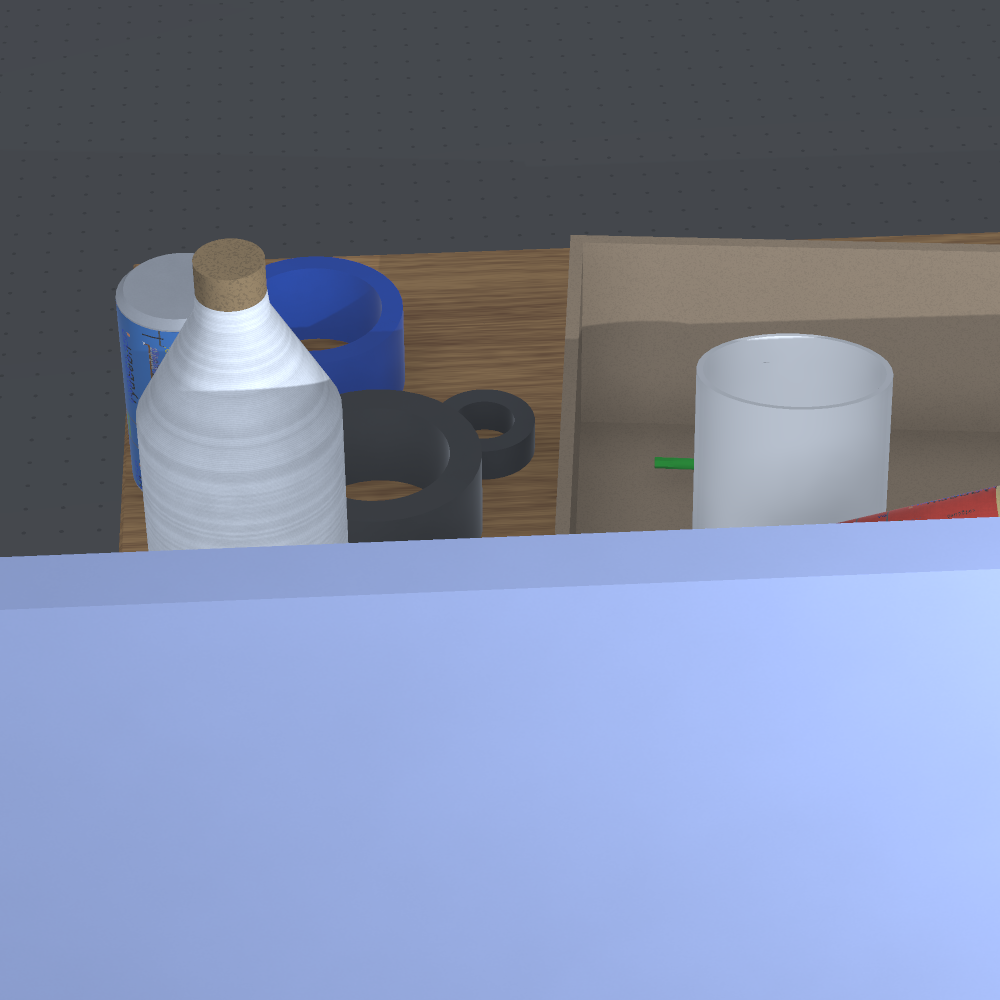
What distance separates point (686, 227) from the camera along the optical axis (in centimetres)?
321.0

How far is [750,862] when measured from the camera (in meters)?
0.869

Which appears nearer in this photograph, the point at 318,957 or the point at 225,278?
the point at 318,957

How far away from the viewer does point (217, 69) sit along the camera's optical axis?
344.0 cm

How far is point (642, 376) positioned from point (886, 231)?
4.935 feet

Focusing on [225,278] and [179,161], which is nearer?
[225,278]

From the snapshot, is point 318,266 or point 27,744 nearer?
point 27,744

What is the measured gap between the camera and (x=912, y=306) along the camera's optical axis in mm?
1705

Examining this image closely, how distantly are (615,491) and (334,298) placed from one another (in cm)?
20.7

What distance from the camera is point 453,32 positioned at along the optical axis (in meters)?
3.495

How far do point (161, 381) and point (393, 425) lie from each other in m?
0.341

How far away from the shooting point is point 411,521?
163.3 centimetres

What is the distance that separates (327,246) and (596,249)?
1.516 m

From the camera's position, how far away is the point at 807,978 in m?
0.899

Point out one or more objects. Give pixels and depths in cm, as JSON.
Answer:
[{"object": "mug", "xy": [790, 444], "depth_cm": 149.9}]

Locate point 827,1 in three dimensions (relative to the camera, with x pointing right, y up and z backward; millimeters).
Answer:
(354, 539, -3541)

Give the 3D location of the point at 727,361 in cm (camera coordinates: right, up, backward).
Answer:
(10.9, 6.6, -156.5)

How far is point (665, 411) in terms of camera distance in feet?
5.763
